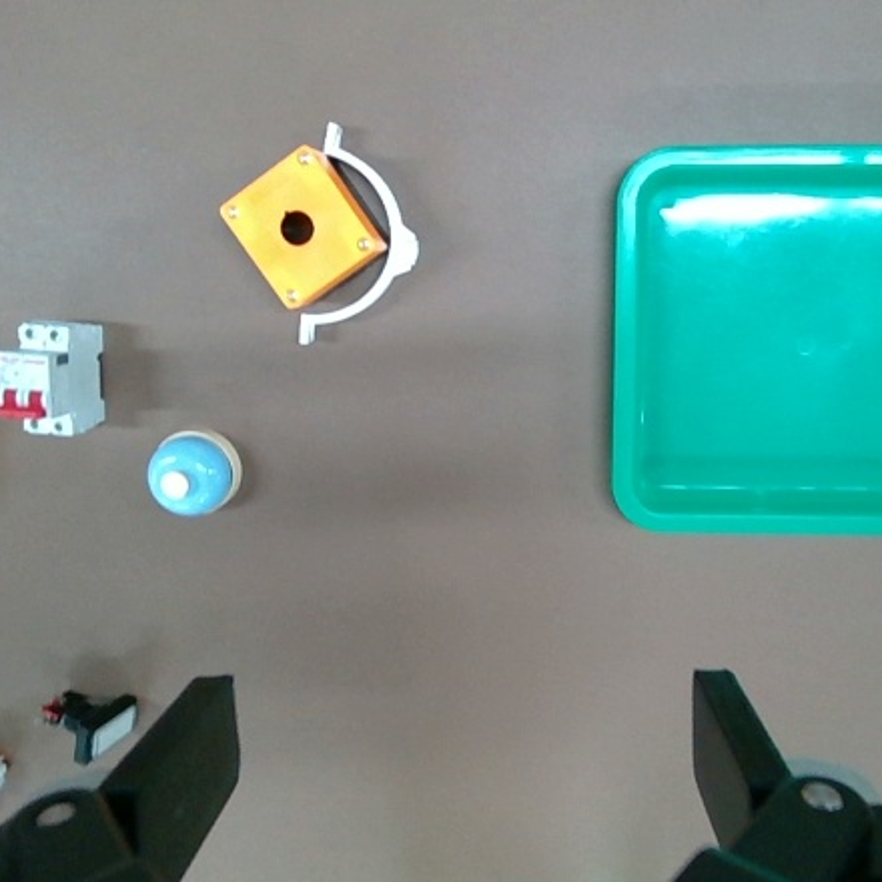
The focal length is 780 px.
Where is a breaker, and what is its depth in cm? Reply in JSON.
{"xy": [51, 379], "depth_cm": 51.4}
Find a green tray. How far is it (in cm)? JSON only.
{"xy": [864, 335], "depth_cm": 54.2}
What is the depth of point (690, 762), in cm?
61.4
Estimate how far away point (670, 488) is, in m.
0.567
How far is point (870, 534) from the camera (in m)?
0.544
